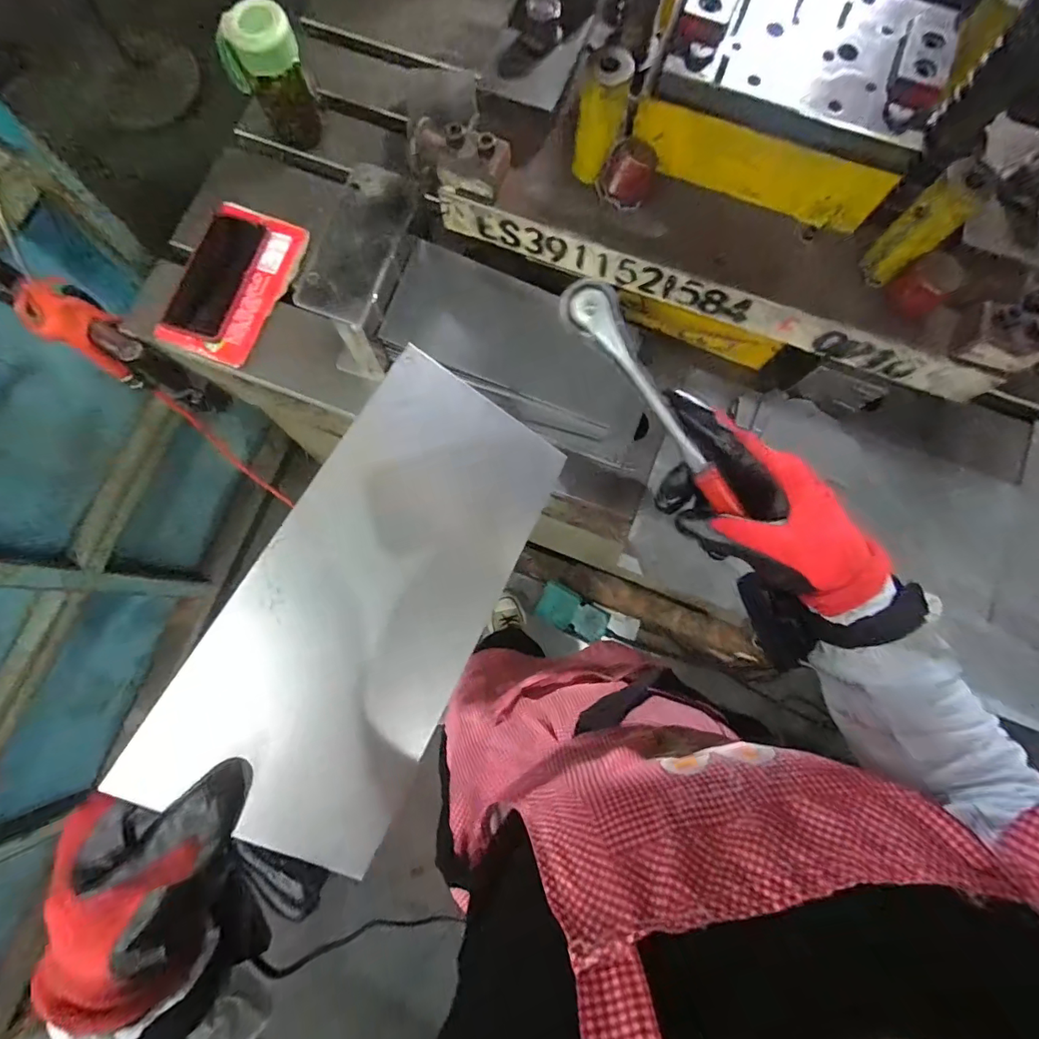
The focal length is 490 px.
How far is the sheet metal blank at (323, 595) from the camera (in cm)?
26.1
